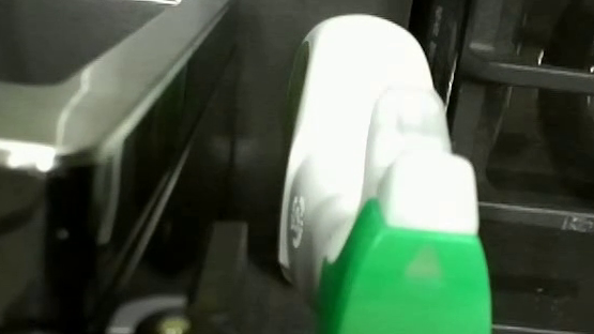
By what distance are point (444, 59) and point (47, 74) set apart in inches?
8.95

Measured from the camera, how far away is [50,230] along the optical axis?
11.1 cm

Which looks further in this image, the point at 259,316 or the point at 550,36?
the point at 259,316

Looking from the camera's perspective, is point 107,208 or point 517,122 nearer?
point 107,208

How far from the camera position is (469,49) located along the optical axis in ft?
1.08

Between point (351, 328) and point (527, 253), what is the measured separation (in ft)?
0.91

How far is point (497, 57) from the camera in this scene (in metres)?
0.33

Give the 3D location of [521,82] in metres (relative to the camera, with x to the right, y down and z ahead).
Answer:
(0.092, -0.034, 0.319)

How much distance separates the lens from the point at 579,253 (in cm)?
41.5

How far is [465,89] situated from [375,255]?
7.56 inches

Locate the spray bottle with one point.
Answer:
[355,112]

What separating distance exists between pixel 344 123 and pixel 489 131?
0.329ft

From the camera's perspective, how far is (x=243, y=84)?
42.1 cm

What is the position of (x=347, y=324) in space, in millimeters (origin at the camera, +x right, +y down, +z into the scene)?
(10, 32, 160)

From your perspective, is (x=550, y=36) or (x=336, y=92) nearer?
(x=336, y=92)

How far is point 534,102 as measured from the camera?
0.38 metres

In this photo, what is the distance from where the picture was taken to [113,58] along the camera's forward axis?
173 millimetres

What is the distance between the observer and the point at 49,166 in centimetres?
10.9
